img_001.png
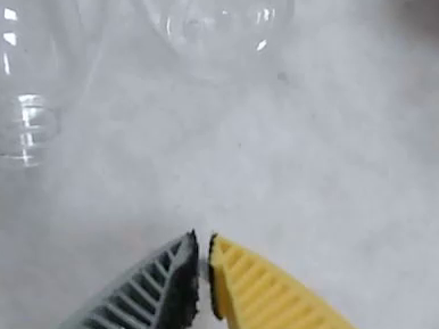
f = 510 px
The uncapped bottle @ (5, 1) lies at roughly 186 mm from the camera.
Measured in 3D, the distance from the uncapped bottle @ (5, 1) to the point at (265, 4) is 94 mm.
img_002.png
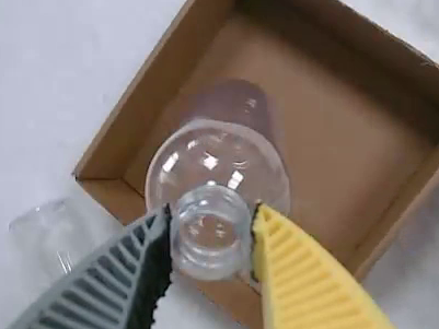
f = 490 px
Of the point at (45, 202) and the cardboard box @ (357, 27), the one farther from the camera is the point at (45, 202).
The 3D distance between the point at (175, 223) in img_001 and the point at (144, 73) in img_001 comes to 52 mm.
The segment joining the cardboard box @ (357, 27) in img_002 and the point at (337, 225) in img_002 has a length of 114 mm.
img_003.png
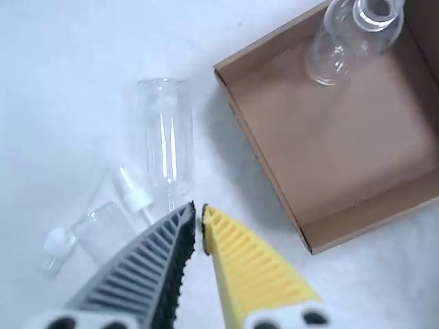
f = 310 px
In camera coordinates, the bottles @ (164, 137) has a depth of 290 mm.
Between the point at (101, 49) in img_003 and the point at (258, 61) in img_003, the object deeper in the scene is the point at (101, 49) in img_003.
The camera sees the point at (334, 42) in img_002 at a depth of 306 mm.
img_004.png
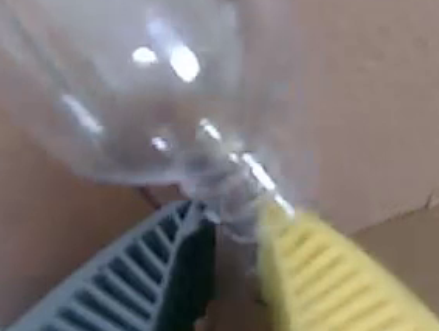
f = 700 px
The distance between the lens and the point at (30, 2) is 143 mm.
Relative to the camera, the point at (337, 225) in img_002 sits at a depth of 296 mm.
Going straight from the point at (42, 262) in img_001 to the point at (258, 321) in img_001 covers 88 mm.
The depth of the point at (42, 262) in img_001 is 165 mm.
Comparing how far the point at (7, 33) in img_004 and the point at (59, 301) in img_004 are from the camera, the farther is the point at (7, 33) in img_004.
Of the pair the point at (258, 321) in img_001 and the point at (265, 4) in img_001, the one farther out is the point at (265, 4) in img_001.
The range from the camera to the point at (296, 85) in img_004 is 147 mm.
